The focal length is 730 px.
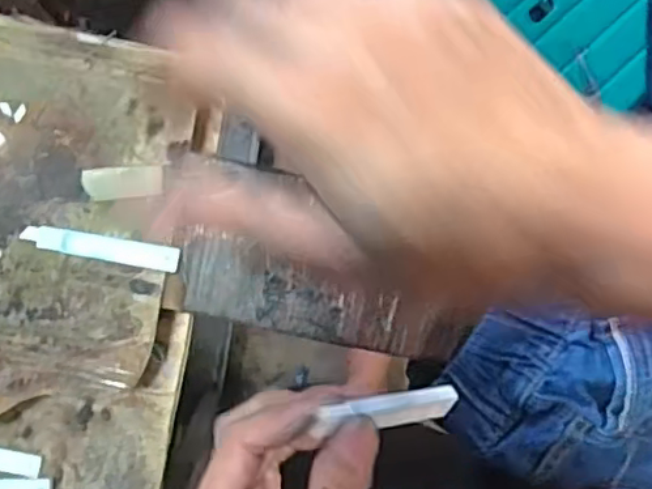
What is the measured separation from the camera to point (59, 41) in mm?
427

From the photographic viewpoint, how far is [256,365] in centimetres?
131.8

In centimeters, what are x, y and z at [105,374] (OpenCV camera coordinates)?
(-13.2, 7.6, 43.6)

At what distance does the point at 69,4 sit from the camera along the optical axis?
1.561 feet

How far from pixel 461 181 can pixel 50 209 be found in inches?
12.17

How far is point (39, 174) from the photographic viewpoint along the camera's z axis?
1.401ft

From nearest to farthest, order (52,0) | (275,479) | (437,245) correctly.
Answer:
(437,245) → (275,479) → (52,0)

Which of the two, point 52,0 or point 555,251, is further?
point 52,0

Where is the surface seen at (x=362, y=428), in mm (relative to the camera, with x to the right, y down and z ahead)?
(14, 72, 302)

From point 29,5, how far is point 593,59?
69.9 centimetres

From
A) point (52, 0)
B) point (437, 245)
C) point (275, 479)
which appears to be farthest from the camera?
point (52, 0)

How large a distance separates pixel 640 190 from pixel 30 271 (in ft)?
1.14

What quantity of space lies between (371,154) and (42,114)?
1.006 feet

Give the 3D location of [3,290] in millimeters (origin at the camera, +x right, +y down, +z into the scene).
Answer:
(-193, 27, 428)

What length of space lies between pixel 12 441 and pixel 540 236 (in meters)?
0.42

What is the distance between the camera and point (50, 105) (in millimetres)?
428

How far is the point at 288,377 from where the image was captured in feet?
4.34

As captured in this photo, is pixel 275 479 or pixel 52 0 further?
pixel 52 0

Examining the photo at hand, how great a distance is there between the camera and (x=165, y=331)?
49.4 centimetres

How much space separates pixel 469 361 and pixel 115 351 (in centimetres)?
21.2

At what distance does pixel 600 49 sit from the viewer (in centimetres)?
91.3

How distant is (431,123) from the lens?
193 mm
